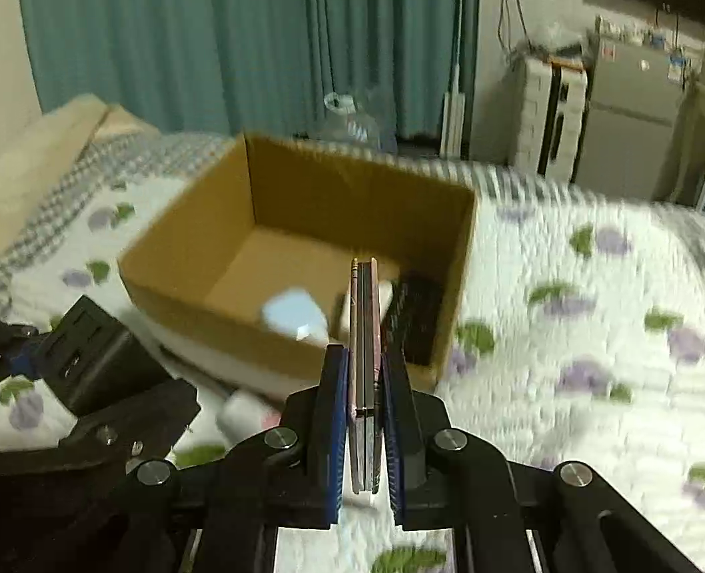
What depth does the camera see the spot at pixel x=662, y=311 at? Use inches.
Answer: 11.6
I need to know which of the spot at pixel x=120, y=57 and the spot at pixel x=426, y=508 is farther from the camera.
Answer: spot at pixel x=120, y=57
how far apart the spot at pixel x=464, y=80 and the spot at pixel x=426, y=508
Use inches.
Answer: 84.5
From where this photo was taken, how far away is the spot at pixel x=66, y=418? Use inches.
Answer: 10.4
Tell me which of the spot at pixel x=464, y=80 and the spot at pixel x=147, y=323 is more distant from the lens.
Answer: spot at pixel x=464, y=80
Need depth of the spot at pixel x=429, y=13 from the camera. Use inches.
Answer: 66.8
Q: distance between the spot at pixel x=147, y=323 and the spot at pixel x=120, y=57? Use inches.
Answer: 46.7
